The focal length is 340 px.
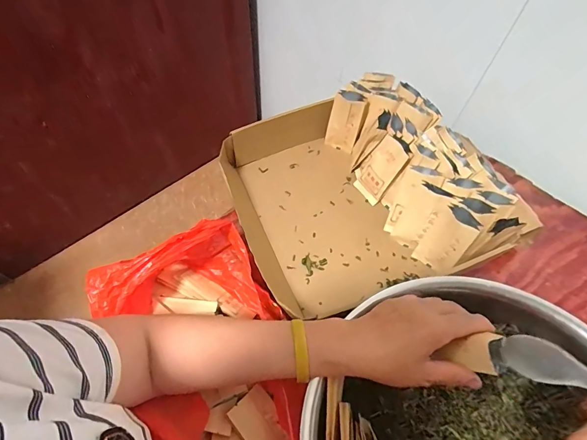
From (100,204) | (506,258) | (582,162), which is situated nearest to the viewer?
(506,258)

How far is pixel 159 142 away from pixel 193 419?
3.069ft

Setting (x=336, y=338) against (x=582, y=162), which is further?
(x=582, y=162)

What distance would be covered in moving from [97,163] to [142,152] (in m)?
0.138

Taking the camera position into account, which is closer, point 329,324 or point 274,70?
point 329,324

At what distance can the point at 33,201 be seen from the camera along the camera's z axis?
3.120 feet

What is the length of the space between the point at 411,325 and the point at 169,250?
26.1cm

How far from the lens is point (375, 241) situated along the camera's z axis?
1.759 ft

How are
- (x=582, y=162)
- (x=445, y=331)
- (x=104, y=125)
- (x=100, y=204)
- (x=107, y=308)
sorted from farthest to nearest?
(x=100, y=204) → (x=104, y=125) → (x=582, y=162) → (x=107, y=308) → (x=445, y=331)

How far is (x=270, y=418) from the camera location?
389mm

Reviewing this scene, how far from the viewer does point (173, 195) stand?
1.165m

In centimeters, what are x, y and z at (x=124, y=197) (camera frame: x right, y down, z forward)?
(-57.4, -7.7, 111.3)

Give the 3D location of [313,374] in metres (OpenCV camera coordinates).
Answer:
(0.017, 0.147, 0.331)

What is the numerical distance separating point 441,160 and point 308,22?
78.6 centimetres

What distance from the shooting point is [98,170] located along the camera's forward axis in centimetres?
101.9

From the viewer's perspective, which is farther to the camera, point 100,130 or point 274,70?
point 274,70

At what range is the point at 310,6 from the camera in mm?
1019

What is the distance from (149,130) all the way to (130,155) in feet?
0.337

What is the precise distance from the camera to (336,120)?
22.97 inches

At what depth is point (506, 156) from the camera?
0.699 meters

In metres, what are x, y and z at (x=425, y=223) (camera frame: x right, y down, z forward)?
(0.175, 0.005, 0.486)

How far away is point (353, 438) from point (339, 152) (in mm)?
438

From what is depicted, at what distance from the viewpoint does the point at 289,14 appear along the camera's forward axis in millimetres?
1032
